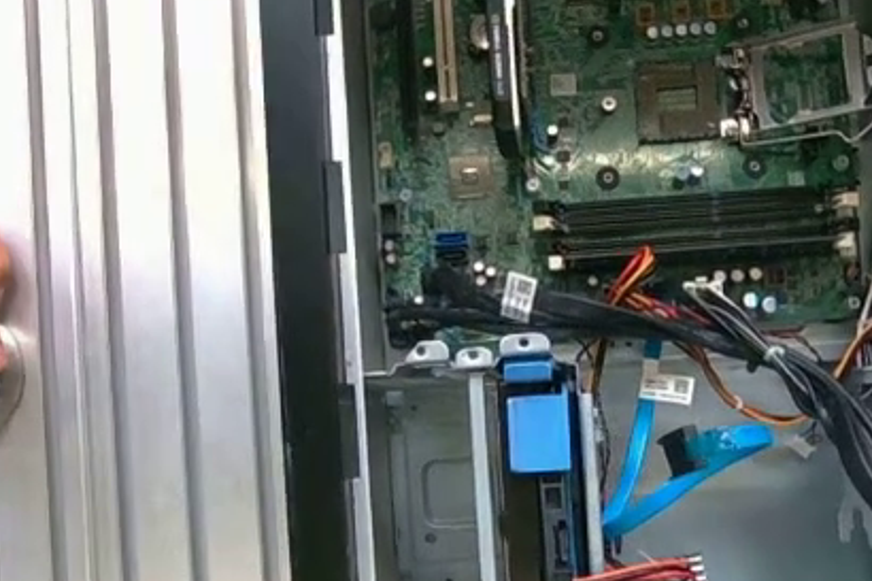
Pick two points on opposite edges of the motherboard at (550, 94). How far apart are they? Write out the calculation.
Physical size ≈ 24.6 cm
Endpoints: (373, 94), (866, 94)
Size in pixels = 866 - 373 = 493 px
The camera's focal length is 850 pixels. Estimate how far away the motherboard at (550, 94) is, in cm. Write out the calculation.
Depth = focal length * physical size / size in pixels = 850 * 24.6 / 493 = 42.4 cm
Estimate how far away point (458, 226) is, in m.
0.436
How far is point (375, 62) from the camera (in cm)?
44.4
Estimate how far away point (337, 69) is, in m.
0.289
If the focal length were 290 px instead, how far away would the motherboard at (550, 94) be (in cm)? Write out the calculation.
Depth = focal length * physical size / size in pixels = 290 * 24.6 / 493 = 14.5 cm
